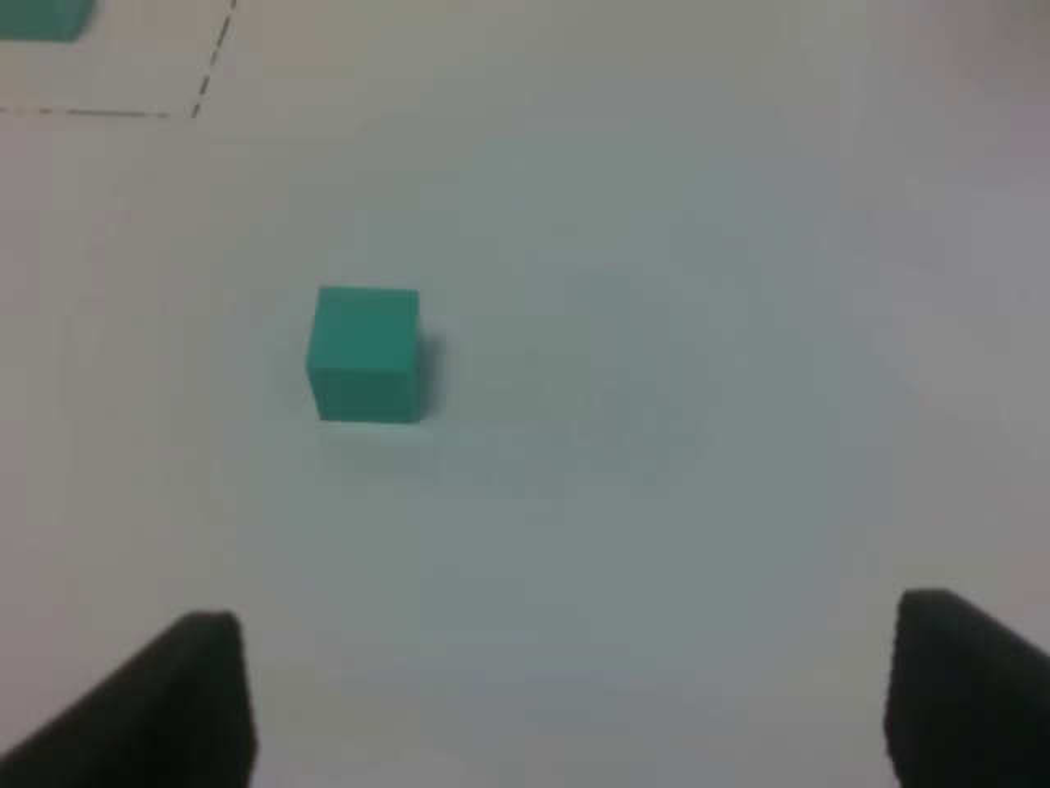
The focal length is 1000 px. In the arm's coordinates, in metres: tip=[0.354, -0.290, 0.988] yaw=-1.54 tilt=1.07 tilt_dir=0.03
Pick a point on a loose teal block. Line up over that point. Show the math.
Loose teal block: pixel (363, 353)
Where the gripper would land: below the image
Gap right in the image ≈ -0.056 m
Gap up in the image ≈ 0.196 m
Image right, in the arm's axes = (cos(yaw), sin(yaw)) = (cos(-1.54), sin(-1.54)) = (0.031, -1.000)
Image up, in the arm's axes = (-sin(yaw), cos(yaw)) = (1.000, 0.031)
Move = gap right × image right + gap up × image up = -0.056 × (0.031, -1.000) + 0.196 × (1.000, 0.031) = (0.194, 0.062) m
New position = tip + move = (0.354, -0.290) + (0.194, 0.062) = (0.548, -0.228) m
Length of the move = √(0.194² + 0.062²) = 0.204 m
Lined up before moving (within 0.02 m)? 0.204 ≥ 0.02, so no
